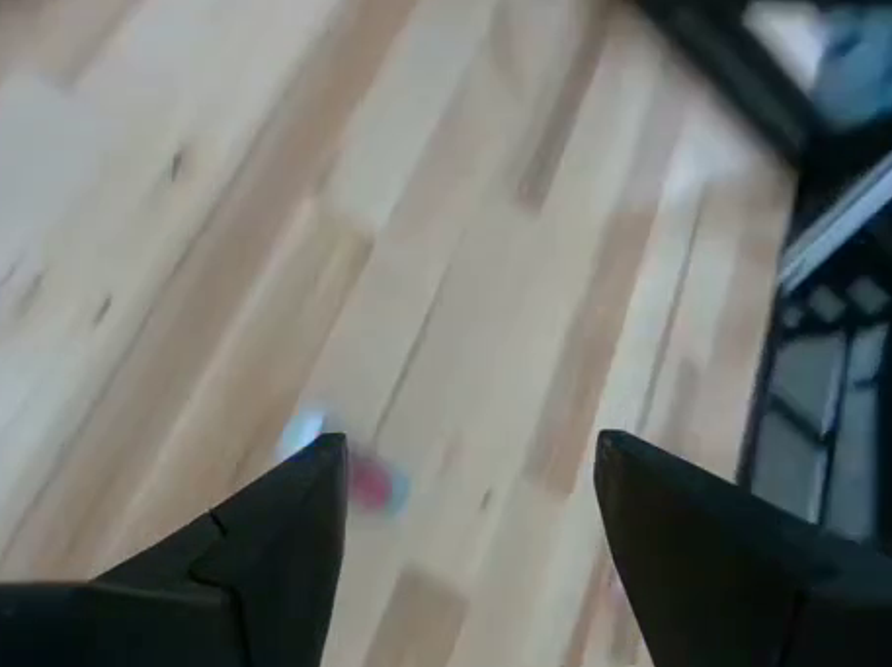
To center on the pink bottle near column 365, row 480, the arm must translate left.
